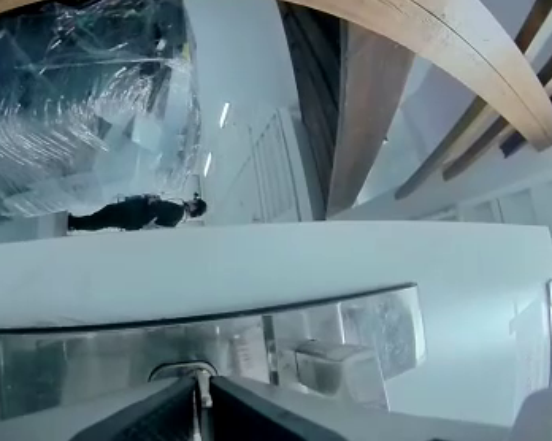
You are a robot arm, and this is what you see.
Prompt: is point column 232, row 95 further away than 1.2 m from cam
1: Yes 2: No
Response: 1

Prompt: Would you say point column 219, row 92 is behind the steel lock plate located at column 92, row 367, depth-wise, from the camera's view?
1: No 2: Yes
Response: 2

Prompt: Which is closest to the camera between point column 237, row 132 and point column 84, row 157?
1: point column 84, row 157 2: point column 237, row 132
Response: 1

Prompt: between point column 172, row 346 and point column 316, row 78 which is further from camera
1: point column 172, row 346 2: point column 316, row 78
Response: 2

